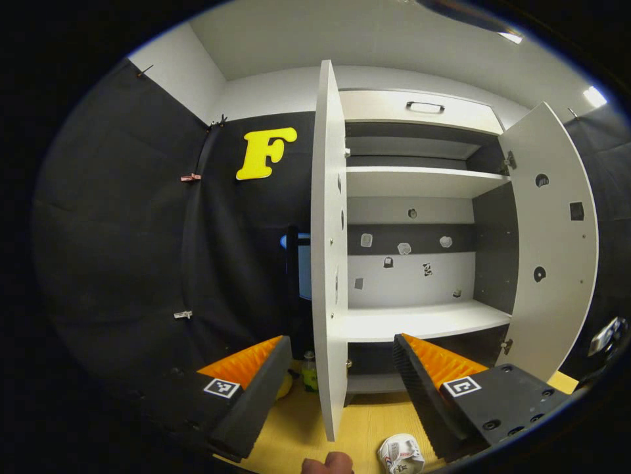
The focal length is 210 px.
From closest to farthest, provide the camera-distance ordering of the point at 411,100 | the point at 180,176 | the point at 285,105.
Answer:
1. the point at 411,100
2. the point at 180,176
3. the point at 285,105

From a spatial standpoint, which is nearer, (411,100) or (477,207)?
(411,100)

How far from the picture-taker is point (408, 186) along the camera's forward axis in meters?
0.584

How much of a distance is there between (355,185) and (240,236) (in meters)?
0.569

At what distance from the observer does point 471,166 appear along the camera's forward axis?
23.19 inches

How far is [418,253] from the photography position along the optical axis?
67.6 centimetres

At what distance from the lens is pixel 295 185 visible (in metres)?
0.905

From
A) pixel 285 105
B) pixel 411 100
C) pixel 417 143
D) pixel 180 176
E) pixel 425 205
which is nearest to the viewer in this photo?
pixel 411 100

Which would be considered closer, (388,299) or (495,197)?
(495,197)

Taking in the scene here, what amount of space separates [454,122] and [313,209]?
0.552m

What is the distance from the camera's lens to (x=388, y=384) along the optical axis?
0.416m

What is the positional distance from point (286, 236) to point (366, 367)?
25.03 inches

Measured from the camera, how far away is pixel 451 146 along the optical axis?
54.7 cm

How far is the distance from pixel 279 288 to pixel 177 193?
69.5 cm

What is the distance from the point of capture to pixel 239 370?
0.095 meters

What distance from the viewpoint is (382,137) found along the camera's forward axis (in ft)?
1.855

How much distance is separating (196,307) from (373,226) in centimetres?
88.9

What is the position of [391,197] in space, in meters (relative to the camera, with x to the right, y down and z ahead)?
(0.272, -0.165, 0.711)

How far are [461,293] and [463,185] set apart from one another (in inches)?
17.91

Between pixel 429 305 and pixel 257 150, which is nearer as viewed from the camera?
pixel 429 305

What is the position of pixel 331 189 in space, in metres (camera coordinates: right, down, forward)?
(0.020, -0.069, 0.267)

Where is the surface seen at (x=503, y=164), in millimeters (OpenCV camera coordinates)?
(528, -244, 384)

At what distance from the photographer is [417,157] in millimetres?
688
